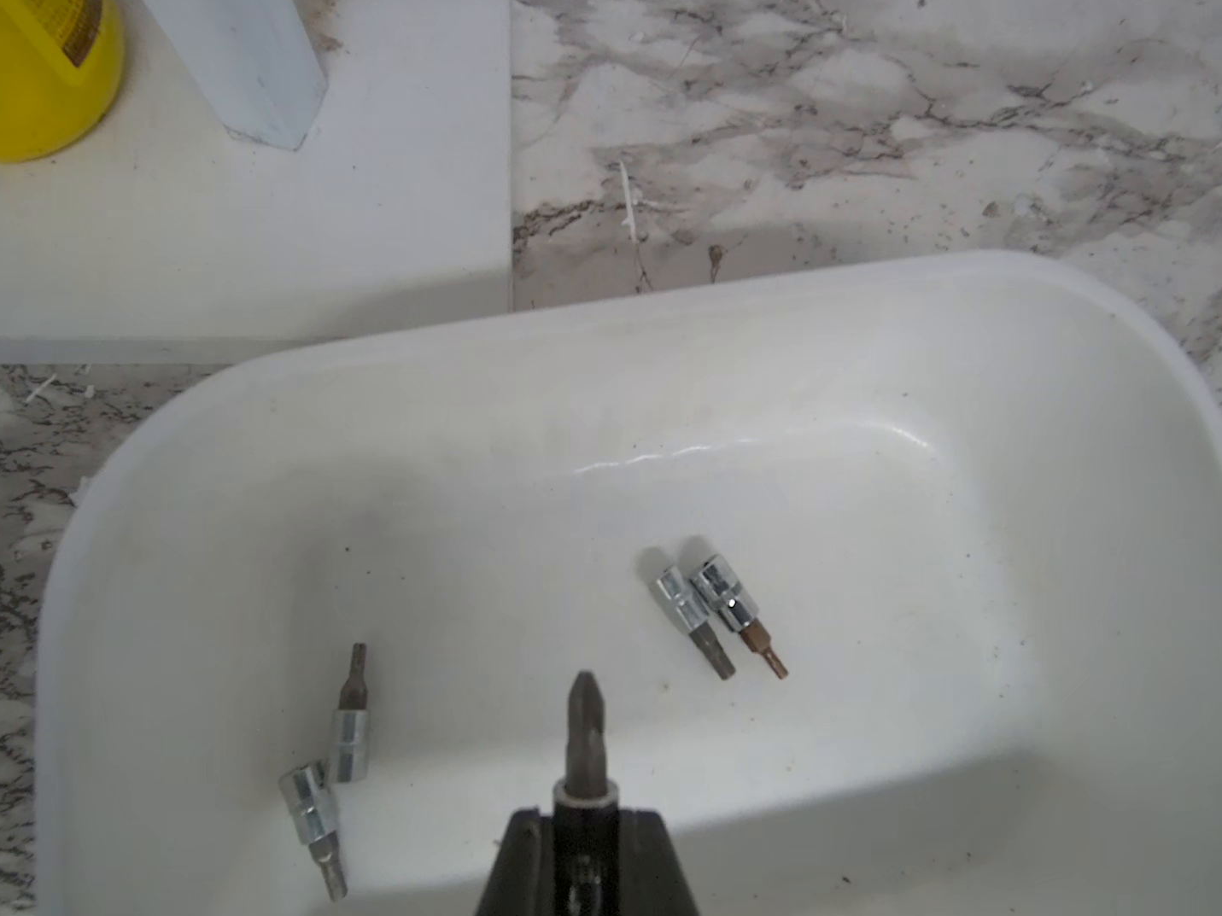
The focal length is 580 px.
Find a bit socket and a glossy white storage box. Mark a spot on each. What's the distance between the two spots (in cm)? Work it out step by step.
Bit socket: pixel (687, 608), depth ≈ 16.7 cm
Glossy white storage box: pixel (1028, 808), depth ≈ 17.2 cm
Difference across the image ≈ 11.8 cm
Depth difference = 17.2 − 16.7 = 0.5 cm
Straight-line distance = √(difference across the image² + depth difference²) = √(11.8² + 0.5²) = 11.8 cm
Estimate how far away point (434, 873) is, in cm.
15.8
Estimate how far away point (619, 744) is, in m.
0.166
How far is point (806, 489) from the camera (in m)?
0.181
